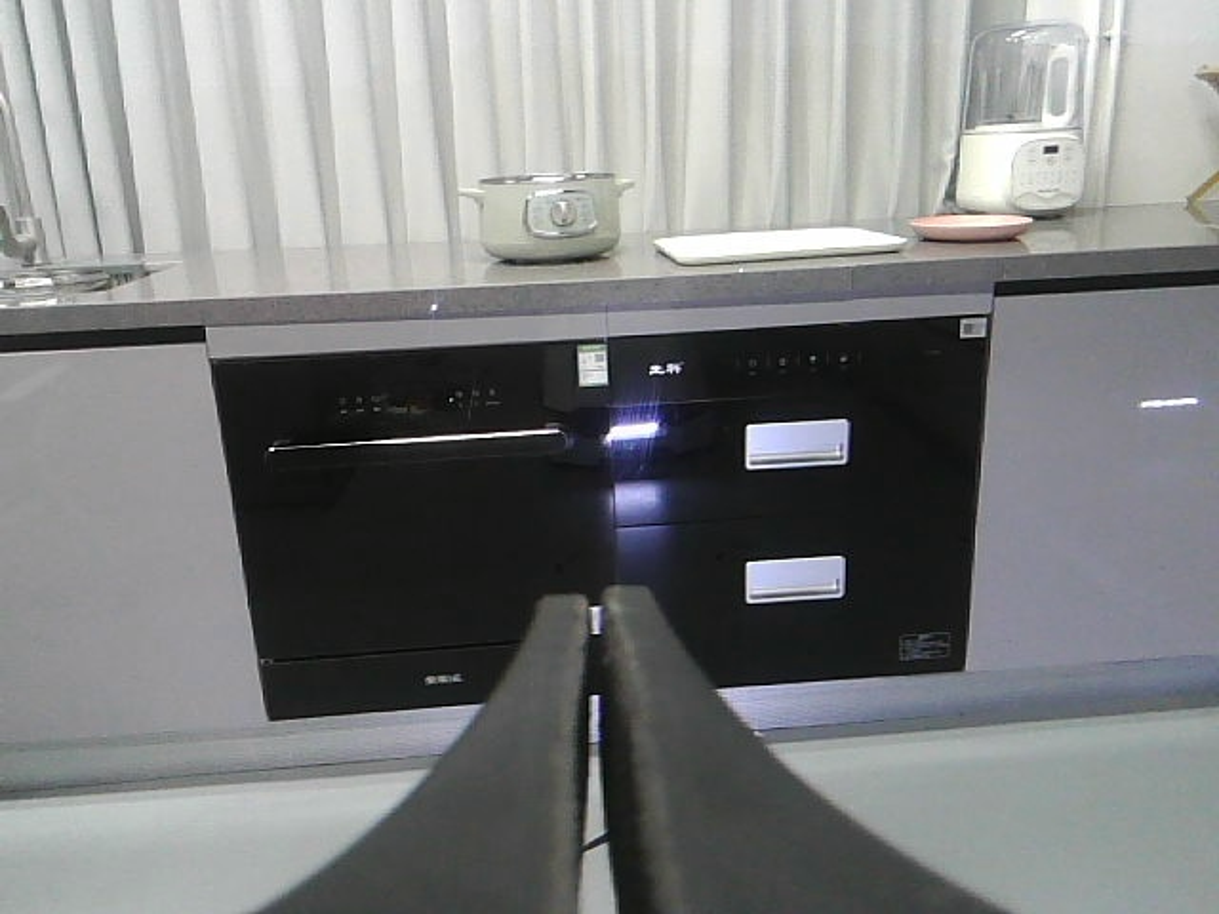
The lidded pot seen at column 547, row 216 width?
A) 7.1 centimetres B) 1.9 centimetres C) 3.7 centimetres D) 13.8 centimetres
D
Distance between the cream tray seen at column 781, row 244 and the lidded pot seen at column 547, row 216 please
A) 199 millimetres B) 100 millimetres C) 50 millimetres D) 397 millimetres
D
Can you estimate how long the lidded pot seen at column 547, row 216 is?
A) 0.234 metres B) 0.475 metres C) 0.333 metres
A
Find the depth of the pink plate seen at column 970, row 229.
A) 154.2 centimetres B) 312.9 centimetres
A
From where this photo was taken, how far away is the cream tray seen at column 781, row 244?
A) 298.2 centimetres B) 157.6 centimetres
B
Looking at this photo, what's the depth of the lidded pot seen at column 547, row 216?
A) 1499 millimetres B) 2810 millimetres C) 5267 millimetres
A
